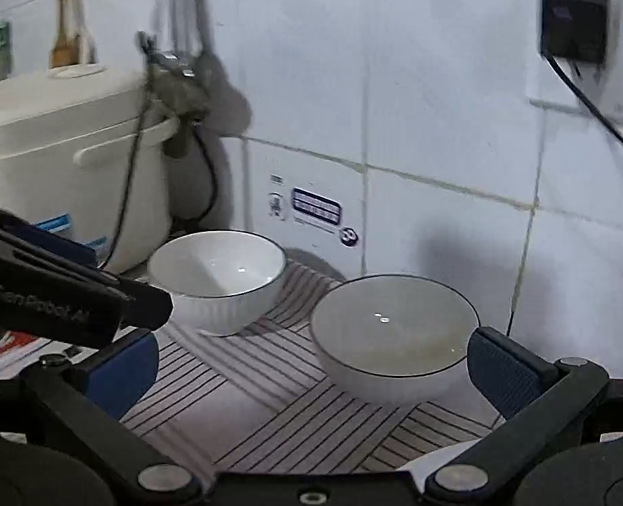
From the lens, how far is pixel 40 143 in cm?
38.3

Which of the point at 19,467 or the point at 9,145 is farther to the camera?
the point at 9,145

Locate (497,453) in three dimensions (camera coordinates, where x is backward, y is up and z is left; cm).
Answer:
(-6.4, -2.9, -2.6)

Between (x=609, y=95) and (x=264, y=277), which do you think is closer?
(x=609, y=95)

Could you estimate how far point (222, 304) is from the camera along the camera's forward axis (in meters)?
0.372

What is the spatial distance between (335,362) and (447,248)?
0.155 m

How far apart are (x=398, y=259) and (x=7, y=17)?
3.351 ft

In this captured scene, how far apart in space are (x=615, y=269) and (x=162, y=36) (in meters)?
0.529

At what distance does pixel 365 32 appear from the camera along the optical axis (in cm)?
37.4

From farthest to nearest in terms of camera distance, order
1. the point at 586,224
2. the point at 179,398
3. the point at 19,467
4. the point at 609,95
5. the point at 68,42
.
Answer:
the point at 68,42, the point at 179,398, the point at 586,224, the point at 609,95, the point at 19,467

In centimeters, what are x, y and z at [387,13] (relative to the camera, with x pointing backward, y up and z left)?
(-35.5, 18.3, -5.9)

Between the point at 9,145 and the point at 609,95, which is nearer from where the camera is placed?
the point at 609,95

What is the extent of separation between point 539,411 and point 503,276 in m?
0.327

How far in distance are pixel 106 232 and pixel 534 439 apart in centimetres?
46.1

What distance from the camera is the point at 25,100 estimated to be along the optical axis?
1.285 ft

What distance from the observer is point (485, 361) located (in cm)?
11.7

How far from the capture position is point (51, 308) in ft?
0.397

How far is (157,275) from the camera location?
40.8cm

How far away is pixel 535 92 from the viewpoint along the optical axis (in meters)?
0.304

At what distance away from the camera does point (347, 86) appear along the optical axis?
0.407 metres

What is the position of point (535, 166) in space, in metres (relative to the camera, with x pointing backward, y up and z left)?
(-0.329, 0.060, -0.159)

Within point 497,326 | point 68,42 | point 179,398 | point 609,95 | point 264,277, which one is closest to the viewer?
point 609,95

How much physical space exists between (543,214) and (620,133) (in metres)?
0.085
